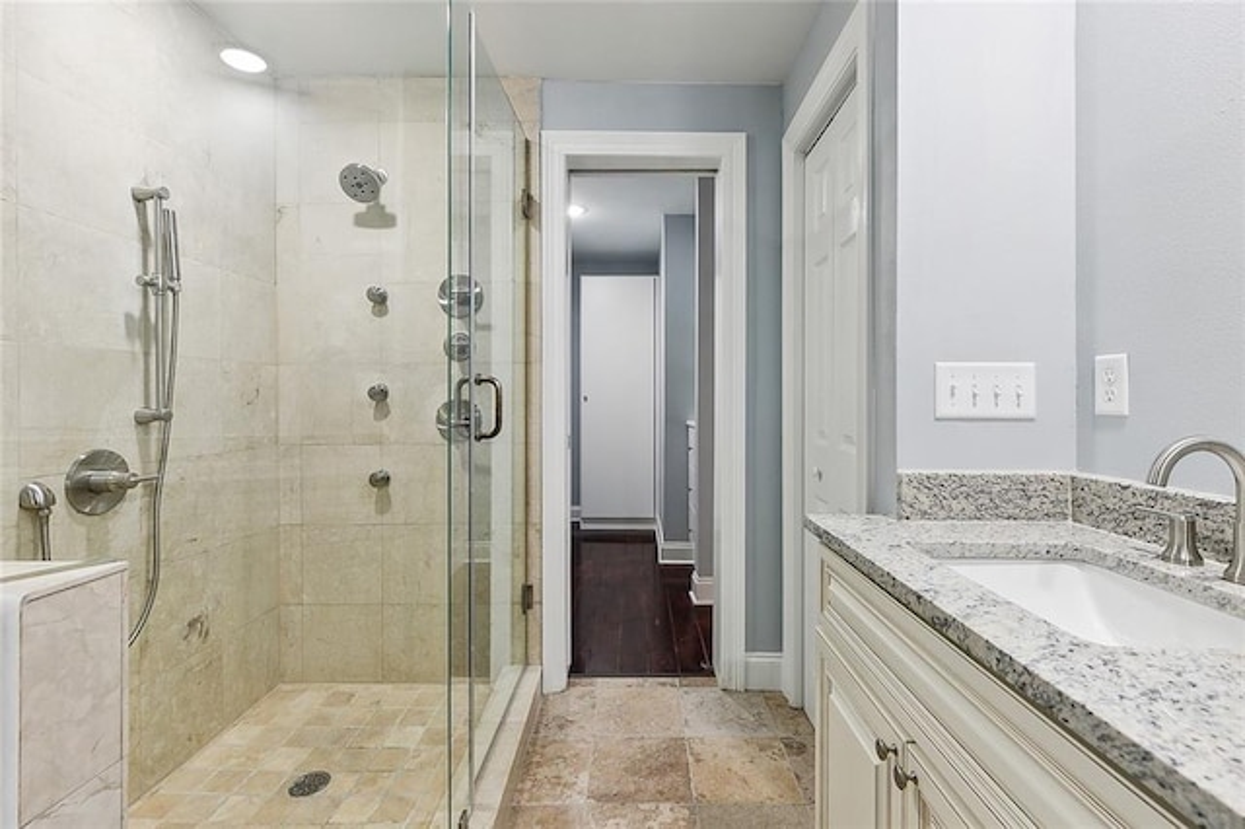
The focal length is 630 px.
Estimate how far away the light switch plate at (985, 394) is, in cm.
135.0
